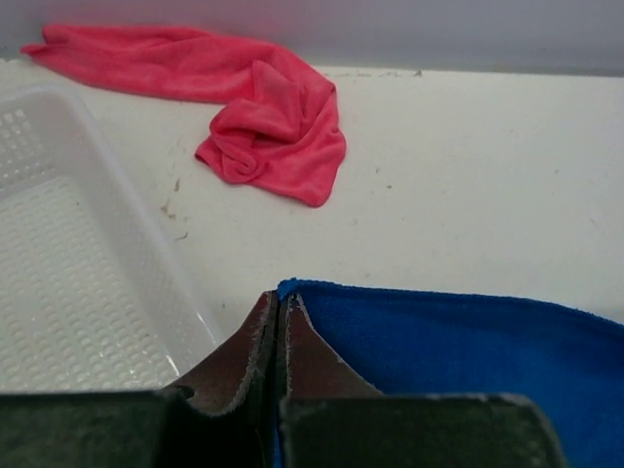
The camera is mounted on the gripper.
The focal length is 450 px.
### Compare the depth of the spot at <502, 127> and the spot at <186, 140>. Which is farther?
the spot at <502, 127>

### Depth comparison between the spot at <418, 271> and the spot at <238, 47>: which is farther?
the spot at <238, 47>

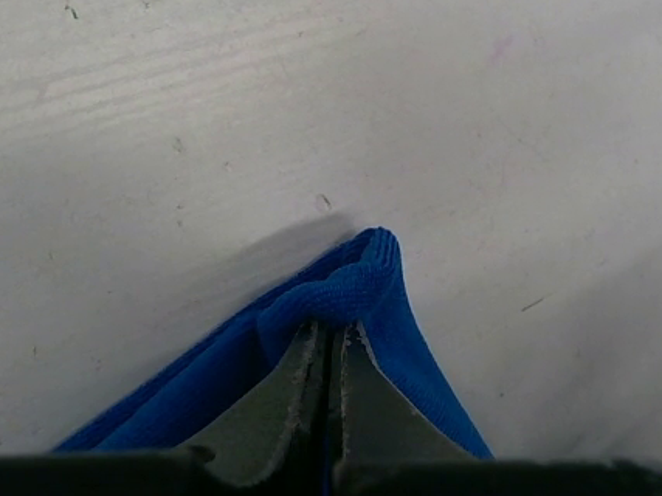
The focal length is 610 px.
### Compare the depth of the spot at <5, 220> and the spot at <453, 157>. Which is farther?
the spot at <453, 157>

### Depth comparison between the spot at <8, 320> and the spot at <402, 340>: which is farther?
the spot at <402, 340>

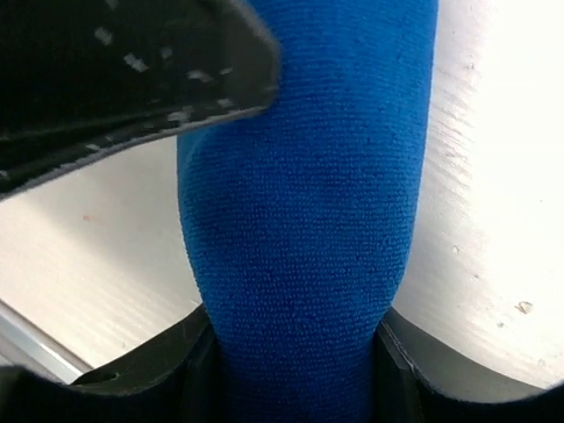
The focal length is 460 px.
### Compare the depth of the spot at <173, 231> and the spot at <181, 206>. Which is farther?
the spot at <173, 231>

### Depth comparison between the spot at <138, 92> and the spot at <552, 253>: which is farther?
the spot at <552, 253>

